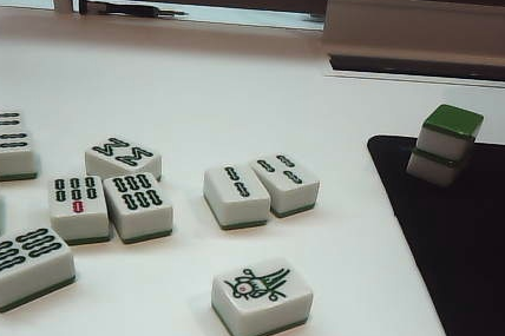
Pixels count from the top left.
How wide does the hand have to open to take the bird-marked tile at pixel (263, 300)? Approximately 0.048 m.
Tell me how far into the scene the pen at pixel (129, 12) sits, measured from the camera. Approximately 0.689 m.
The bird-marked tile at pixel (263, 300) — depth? Approximately 0.263 m.
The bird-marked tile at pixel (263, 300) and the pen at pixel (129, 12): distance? Approximately 0.555 m.
